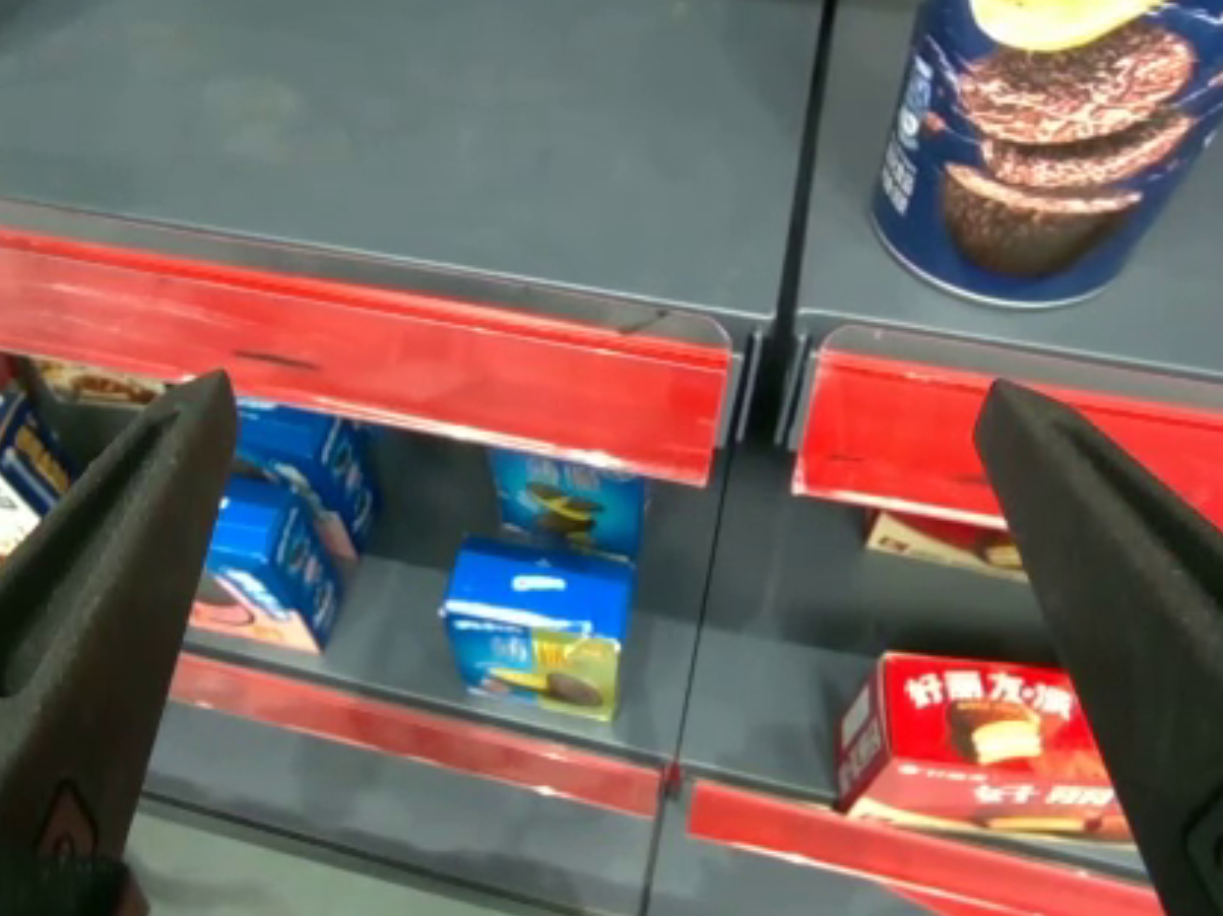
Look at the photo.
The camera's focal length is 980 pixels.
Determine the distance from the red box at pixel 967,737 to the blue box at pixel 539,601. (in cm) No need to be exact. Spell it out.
Twenty-two centimetres.
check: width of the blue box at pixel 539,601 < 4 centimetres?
No.
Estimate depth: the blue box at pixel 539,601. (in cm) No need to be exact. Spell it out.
Fifty-one centimetres.
